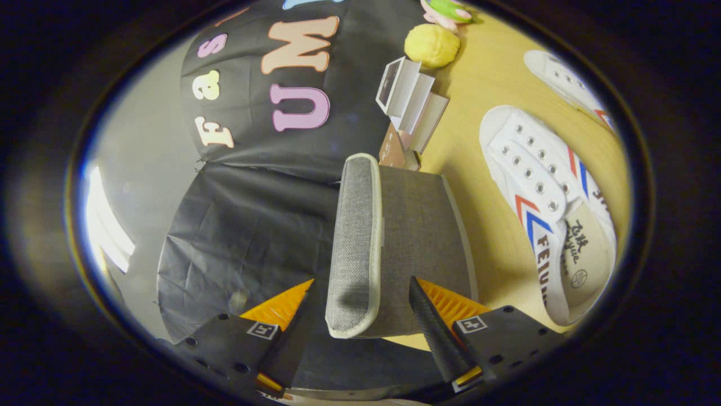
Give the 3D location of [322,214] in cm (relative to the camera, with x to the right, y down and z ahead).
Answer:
(-23.8, 2.8, 101.9)

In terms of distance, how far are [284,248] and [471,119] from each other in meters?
0.93

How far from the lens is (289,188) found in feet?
3.50

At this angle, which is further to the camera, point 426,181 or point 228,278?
point 228,278

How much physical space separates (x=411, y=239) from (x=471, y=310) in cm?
13.4

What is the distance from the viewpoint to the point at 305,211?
100.9 cm

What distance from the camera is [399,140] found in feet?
1.58

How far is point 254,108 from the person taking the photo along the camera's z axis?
2.458ft

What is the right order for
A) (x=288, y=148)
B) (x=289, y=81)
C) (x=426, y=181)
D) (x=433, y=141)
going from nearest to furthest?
(x=426, y=181) → (x=433, y=141) → (x=289, y=81) → (x=288, y=148)

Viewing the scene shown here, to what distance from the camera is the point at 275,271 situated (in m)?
0.76

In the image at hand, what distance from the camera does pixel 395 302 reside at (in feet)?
0.53

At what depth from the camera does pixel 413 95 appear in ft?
1.03

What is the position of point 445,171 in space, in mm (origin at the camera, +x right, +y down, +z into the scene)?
(157, -87, 328)

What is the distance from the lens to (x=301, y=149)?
40.50 inches

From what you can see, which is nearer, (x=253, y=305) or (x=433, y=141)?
(x=433, y=141)

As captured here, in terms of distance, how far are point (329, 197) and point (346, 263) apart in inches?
37.49

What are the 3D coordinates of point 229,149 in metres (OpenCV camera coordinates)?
(-0.994, -0.509, 1.021)

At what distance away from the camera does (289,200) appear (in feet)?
3.41

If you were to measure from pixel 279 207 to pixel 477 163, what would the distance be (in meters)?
1.01

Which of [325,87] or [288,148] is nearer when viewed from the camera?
[325,87]

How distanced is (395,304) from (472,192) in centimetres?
21.4

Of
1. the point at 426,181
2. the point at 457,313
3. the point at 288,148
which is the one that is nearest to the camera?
the point at 457,313

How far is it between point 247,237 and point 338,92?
0.96 metres
